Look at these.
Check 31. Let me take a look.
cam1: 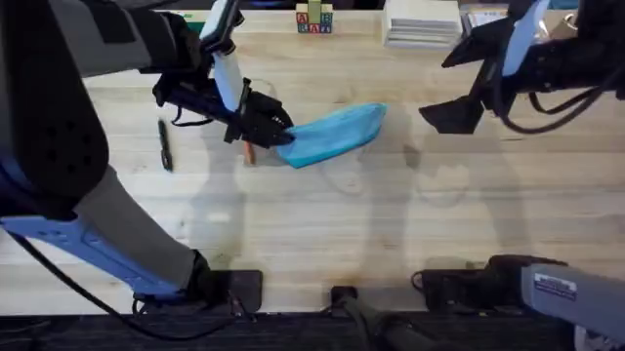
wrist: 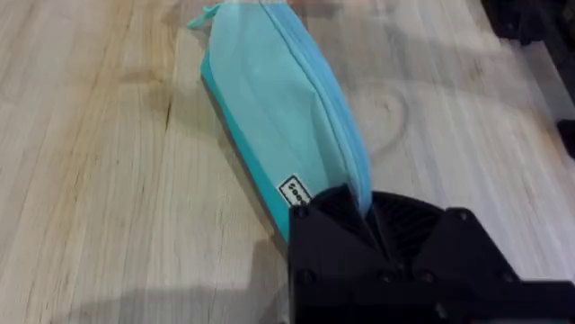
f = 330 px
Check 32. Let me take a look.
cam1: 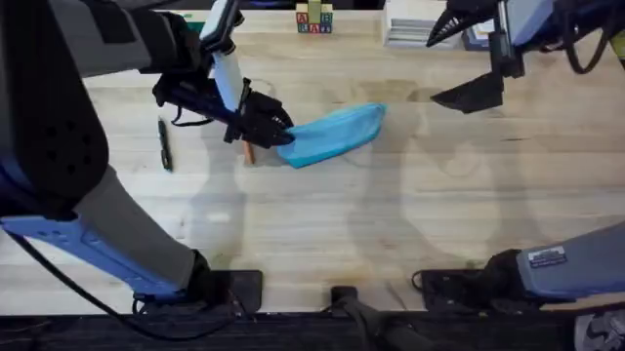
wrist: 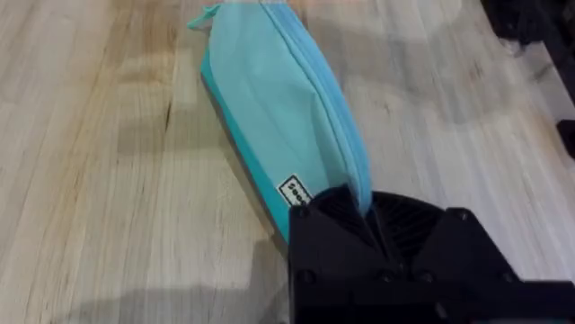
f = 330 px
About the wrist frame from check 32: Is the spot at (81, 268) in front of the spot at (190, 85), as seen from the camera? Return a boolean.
true
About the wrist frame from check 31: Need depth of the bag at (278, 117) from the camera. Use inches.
around 8.3 inches
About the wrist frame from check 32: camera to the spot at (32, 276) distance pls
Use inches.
around 8.5 inches
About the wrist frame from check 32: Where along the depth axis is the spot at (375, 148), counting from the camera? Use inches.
around 12.0 inches
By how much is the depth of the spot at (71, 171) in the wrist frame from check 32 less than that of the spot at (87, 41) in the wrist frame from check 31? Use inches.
2.0 inches
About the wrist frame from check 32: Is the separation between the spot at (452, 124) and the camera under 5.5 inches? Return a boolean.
false
